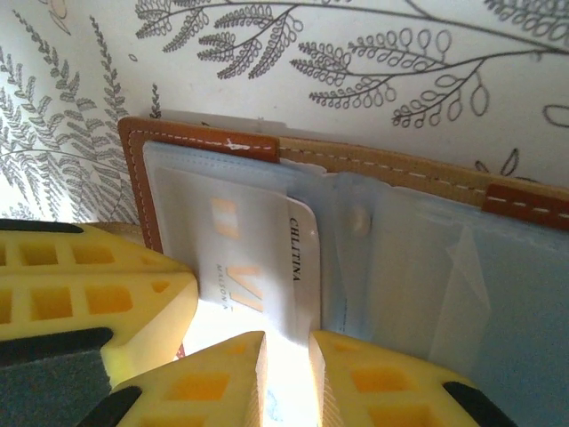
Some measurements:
### Pick the farther one: the spot at x=402, y=159 or the spot at x=22, y=245.
(A) the spot at x=402, y=159
(B) the spot at x=22, y=245
(B) the spot at x=22, y=245

### How much farther away does the spot at x=75, y=68 sit than the spot at x=463, y=200?
(A) 0.02 m
(B) 0.05 m
(B) 0.05 m

### Straight-line distance, the spot at x=463, y=200 to the spot at x=22, y=245?
(A) 0.10 m
(B) 0.19 m
(A) 0.10 m

